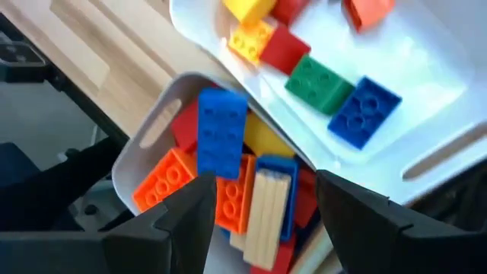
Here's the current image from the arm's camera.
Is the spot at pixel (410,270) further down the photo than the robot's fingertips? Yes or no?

Yes.

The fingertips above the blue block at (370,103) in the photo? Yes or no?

No.

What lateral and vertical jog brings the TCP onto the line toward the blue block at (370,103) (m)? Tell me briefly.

Slide 0.085 m right and 0.014 m up.

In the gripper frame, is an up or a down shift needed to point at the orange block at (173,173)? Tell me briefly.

You'd move down.

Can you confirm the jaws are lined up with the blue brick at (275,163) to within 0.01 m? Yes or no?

No.

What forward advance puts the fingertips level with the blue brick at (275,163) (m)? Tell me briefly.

0.080 m ahead.

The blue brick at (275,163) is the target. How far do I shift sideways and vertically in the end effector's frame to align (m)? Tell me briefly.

Shift 0.010 m right and 0.031 m down.

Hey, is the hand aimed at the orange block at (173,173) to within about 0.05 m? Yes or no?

No.

